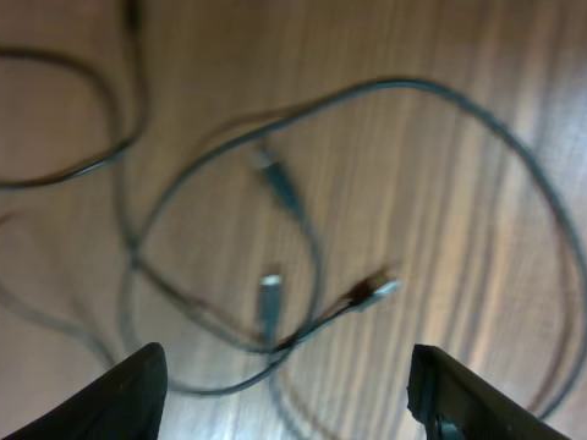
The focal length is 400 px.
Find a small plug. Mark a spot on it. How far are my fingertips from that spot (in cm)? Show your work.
Where the fingertips would meet: at (293, 364), depth ≈ 9.5 cm
Small plug: at (380, 285), depth ≈ 23.5 cm
Forward = object depth - fingertip depth = 23.5 - 9.5 = 14.0 cm
Right of the fingertips ≈ 5.1 cm
Down from the fingertips ≈ 0.4 cm
Total distance = √(forward² + right² + down²) = √(14.0² + 5.1² + 0.4²) = 14.9 cm
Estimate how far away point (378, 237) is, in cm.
23.1
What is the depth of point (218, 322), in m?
0.252
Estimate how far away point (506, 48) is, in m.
0.209
